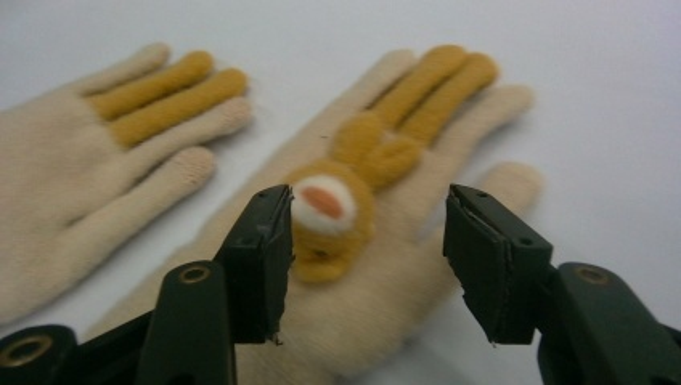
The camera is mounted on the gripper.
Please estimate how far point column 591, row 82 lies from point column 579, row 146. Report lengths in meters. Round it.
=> roughly 0.04 m
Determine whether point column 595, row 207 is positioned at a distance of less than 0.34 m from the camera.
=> yes
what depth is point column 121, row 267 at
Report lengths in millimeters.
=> 141 mm.
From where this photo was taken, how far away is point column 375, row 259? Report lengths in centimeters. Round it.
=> The depth is 11 cm.
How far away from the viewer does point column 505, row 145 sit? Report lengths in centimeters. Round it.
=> I'd say 16 cm.
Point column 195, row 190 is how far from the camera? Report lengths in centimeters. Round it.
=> Approximately 16 cm.
